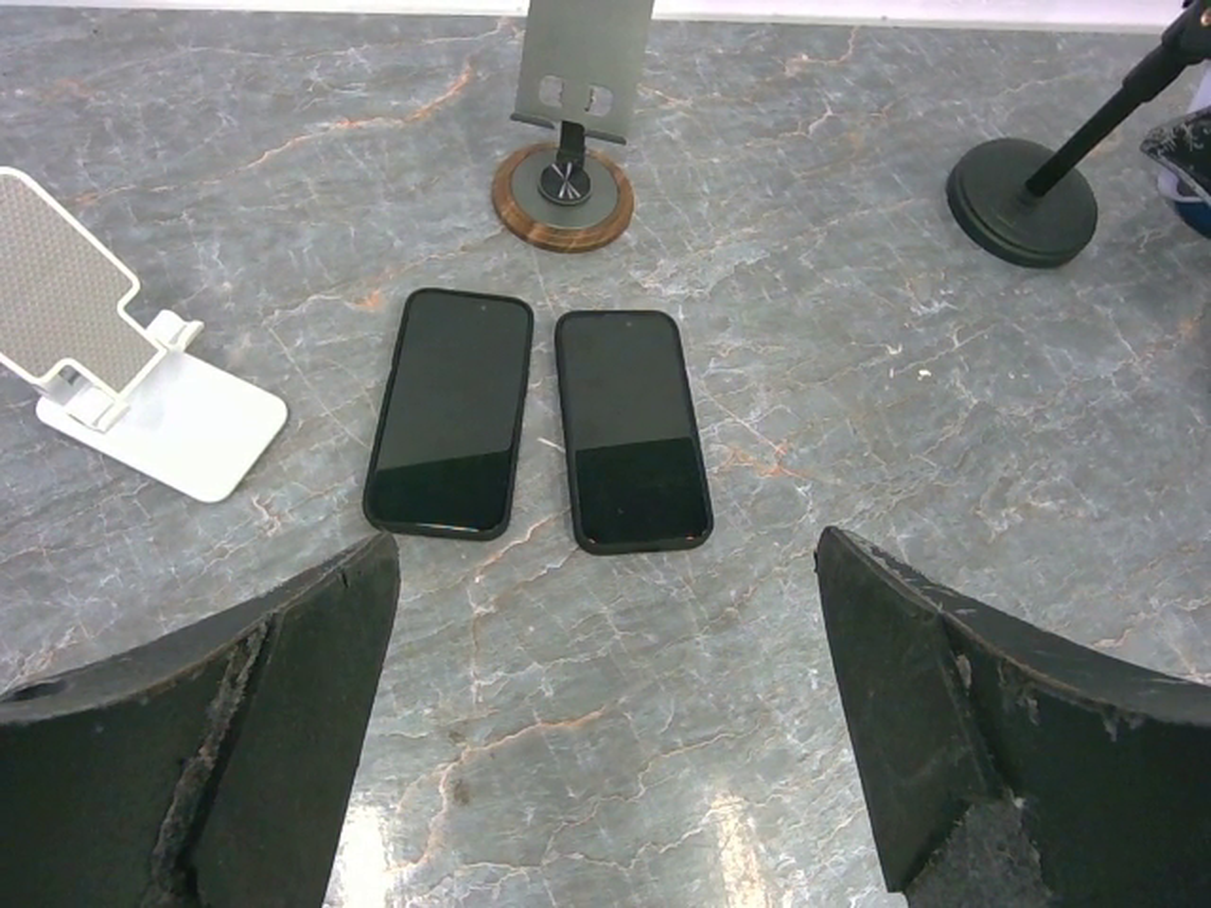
Compared with the black phone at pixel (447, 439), does the wooden disc have more room between it and the photo's top edge?
no
After spinning the image half a turn, is the black stand at pixel (1018, 197) on the right-hand side?
no
